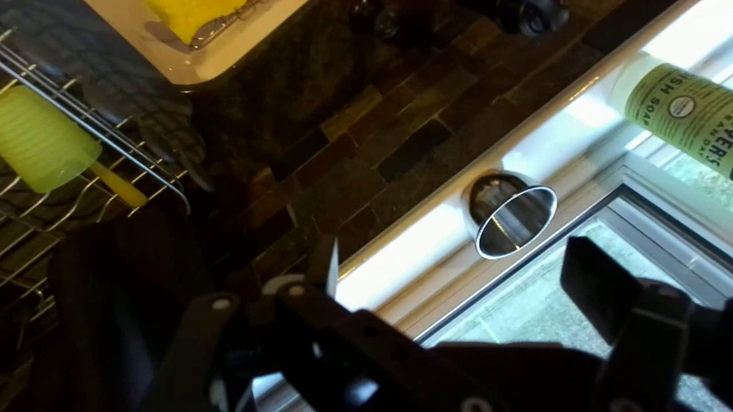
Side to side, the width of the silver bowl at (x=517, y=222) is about 8.7 centimeters.
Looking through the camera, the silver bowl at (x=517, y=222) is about 44.1 centimeters away.
